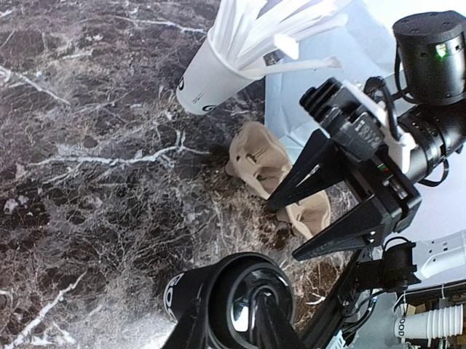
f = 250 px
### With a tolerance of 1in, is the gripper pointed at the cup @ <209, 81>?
no

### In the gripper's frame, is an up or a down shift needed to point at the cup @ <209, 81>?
Shift up.

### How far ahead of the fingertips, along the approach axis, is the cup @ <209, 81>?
24cm or so.

